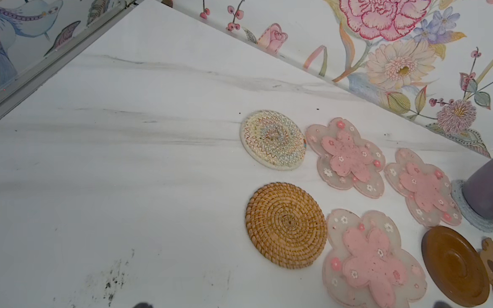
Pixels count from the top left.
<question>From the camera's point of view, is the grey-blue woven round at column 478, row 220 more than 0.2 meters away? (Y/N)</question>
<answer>Y</answer>
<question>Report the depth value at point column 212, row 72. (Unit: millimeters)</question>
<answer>483 millimeters</answer>
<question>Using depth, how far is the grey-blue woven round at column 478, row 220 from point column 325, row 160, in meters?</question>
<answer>0.30 meters</answer>
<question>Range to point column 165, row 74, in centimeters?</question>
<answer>45 centimeters</answer>
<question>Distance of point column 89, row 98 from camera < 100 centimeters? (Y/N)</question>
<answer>Y</answer>
